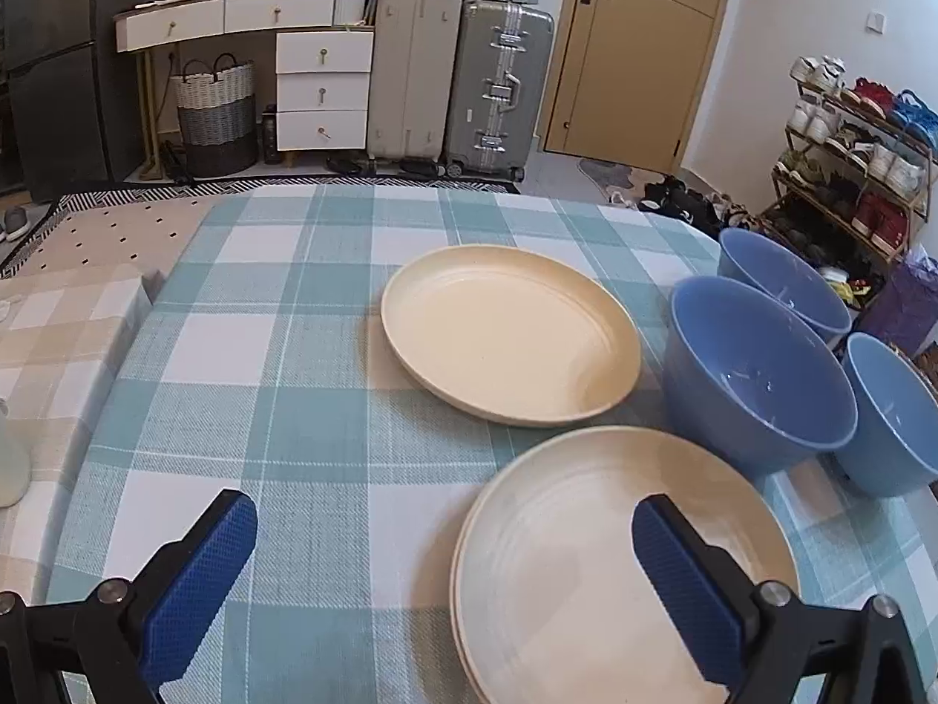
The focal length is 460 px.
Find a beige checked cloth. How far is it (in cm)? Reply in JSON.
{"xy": [53, 357], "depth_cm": 40.2}
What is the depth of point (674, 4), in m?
1.710
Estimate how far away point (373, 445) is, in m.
0.289
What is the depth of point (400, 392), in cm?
32.6
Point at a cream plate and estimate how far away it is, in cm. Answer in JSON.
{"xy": [502, 330], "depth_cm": 38.6}
